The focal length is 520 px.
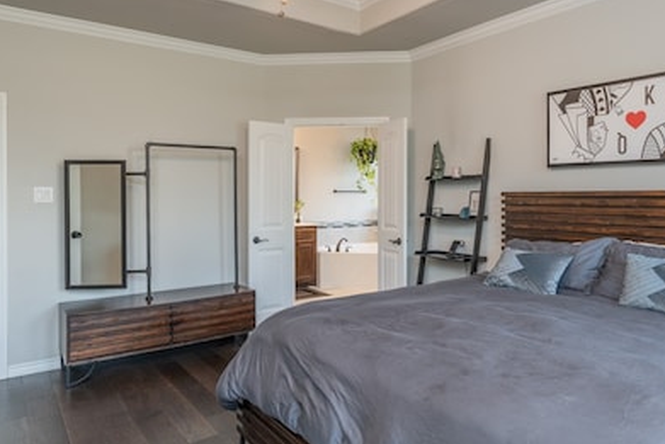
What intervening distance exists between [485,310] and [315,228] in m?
4.99

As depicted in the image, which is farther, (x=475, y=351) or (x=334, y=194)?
(x=334, y=194)

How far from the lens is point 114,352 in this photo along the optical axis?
13.3ft

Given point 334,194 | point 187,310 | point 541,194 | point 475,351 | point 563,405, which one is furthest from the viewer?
point 334,194

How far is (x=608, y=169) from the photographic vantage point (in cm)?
330

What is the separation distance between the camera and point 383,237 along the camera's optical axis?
16.4 ft

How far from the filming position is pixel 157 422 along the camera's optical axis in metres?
3.26

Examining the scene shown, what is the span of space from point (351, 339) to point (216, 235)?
125 inches

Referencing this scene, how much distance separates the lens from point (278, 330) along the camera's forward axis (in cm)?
246

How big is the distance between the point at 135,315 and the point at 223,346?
920 mm

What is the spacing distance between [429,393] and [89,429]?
7.95 feet

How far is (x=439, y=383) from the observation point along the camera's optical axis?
5.39 feet

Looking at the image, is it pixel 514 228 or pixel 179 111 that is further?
pixel 179 111

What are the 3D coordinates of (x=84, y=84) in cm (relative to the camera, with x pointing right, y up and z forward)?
(-200, 113, 441)

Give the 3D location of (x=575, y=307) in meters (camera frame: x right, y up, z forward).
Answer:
(1.24, -0.43, 2.53)

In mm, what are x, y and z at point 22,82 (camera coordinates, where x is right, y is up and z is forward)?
(-2334, 1077, 4185)

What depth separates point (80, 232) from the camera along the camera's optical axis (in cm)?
440

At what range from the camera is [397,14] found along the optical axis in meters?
4.00

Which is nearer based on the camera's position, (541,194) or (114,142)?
(541,194)

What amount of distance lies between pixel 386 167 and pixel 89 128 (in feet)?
8.42

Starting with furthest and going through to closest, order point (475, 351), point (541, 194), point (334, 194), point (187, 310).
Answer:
point (334, 194), point (187, 310), point (541, 194), point (475, 351)

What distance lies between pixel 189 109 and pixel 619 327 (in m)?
4.02

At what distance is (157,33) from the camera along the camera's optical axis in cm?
458
